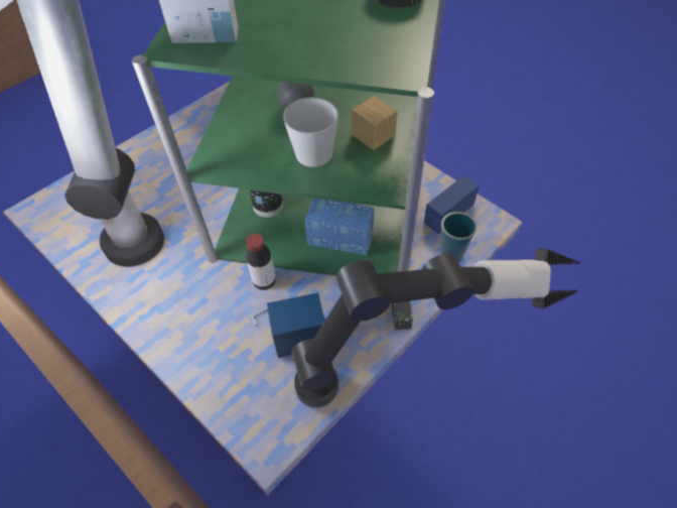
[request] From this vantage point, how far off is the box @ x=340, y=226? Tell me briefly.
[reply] Close to 1057 mm.
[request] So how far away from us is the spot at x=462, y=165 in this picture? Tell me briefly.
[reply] Maybe 2216 mm.
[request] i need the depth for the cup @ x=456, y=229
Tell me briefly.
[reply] Close to 1092 mm.
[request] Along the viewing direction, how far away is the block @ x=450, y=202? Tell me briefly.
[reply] Depth: 1120 mm.
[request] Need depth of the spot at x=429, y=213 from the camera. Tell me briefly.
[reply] Looks like 1129 mm.
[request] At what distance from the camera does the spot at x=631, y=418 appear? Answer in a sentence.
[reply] That's 1587 mm.
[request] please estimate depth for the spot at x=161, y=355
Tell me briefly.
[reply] About 1006 mm from the camera.
